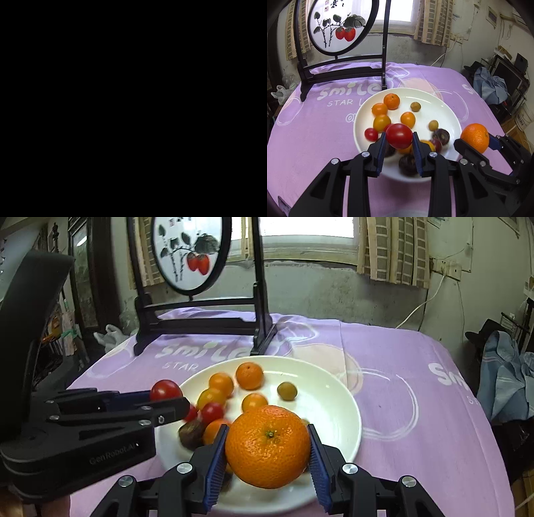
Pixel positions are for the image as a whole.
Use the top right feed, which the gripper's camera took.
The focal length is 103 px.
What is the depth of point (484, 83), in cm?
71.9
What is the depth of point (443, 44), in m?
0.699
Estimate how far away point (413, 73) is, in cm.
41.7
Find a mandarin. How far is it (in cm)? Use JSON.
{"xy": [475, 140], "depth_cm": 9.1}
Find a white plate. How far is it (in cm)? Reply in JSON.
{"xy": [443, 107], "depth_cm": 27.9}
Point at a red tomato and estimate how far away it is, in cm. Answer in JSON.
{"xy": [399, 138], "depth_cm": 10.3}
